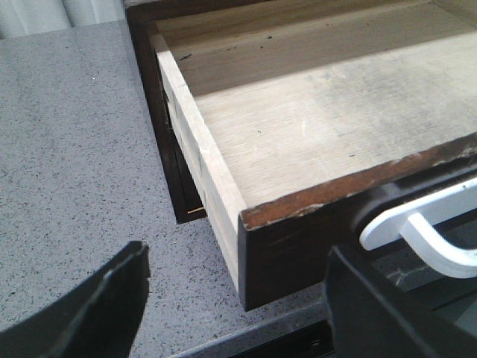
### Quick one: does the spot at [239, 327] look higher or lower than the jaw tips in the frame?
Lower

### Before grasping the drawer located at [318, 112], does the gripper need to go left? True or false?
False

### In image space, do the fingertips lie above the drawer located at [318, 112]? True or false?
False

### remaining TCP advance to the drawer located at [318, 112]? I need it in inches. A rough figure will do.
7 in

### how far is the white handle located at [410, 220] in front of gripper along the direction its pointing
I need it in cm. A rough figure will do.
5 cm

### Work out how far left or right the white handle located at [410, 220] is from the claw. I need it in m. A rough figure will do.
Right: 0.08 m

